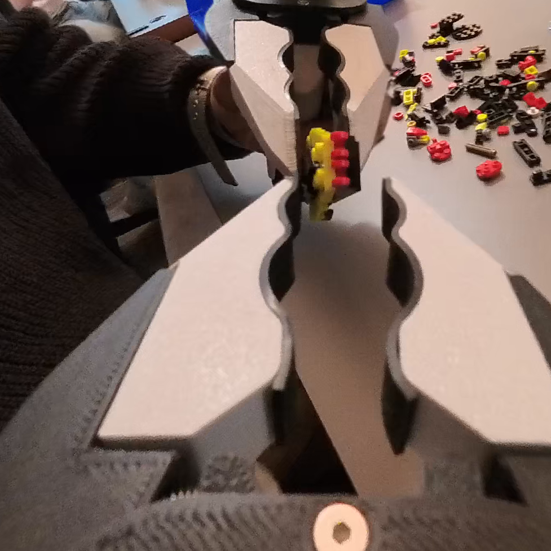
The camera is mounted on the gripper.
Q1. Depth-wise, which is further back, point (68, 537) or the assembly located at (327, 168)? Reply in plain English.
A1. I think the assembly located at (327, 168).

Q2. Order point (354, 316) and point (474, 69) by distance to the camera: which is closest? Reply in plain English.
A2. Point (354, 316) is closer to the camera.

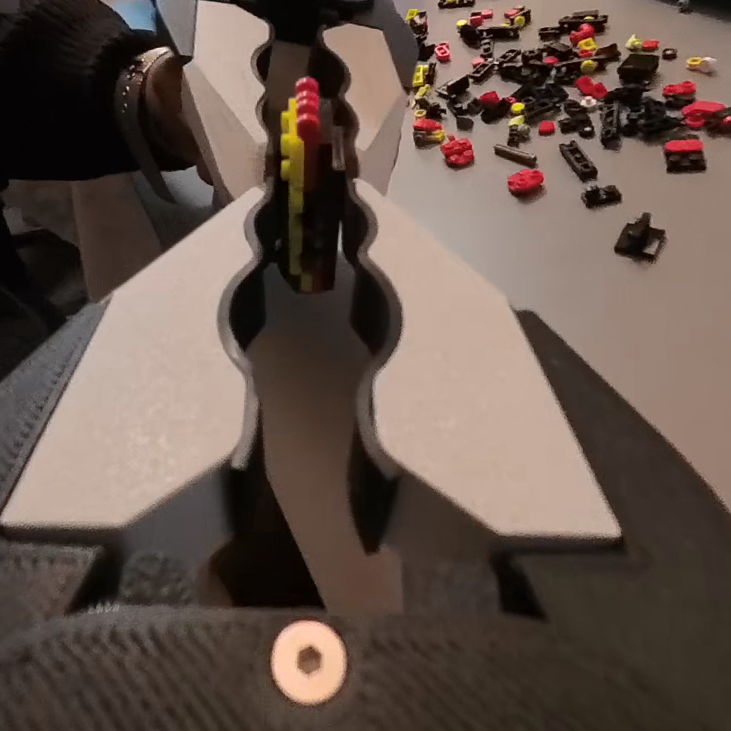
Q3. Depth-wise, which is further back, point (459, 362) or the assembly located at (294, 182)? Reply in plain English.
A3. I think the assembly located at (294, 182).

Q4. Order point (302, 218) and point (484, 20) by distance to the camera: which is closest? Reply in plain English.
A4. Point (302, 218) is closer to the camera.

